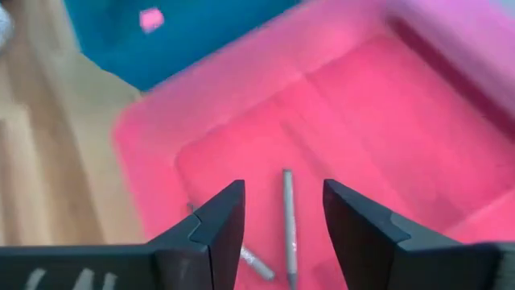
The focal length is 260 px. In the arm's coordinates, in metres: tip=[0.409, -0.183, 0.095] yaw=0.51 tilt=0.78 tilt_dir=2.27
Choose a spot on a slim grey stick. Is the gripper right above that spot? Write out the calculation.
Slim grey stick: pixel (290, 229)
Where the gripper would land: (299, 220)
Error right in the picture ~ -0.006 m
Error up in the picture ~ -0.006 m
Picture right, in the arm's axes = (cos(yaw), sin(yaw)) = (cos(0.51), sin(0.51)) = (0.873, 0.488)
Picture up, in the arm's axes = (-sin(yaw), cos(yaw)) = (-0.488, 0.873)
Move = error right * picture right + error up * picture up = -0.006 * (0.873, 0.488) + (-0.006) * (-0.488, 0.873) = (-0.002, -0.008) m
Goal = tip + move = (0.409, -0.183) + (-0.002, -0.008) = (0.407, -0.191) m
Length of the move = sqrt((-0.002)**2 + (-0.008)**2) = 0.008 m
Lined up (within 0.02 m)? 0.008 < 0.02, so yes
